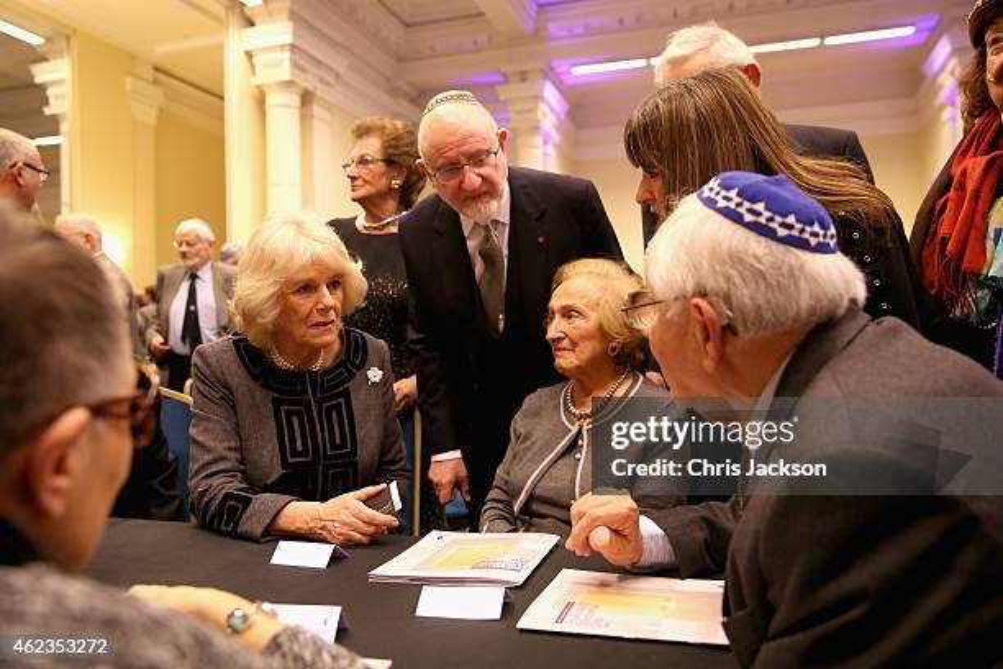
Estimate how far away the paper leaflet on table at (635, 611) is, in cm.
132.1
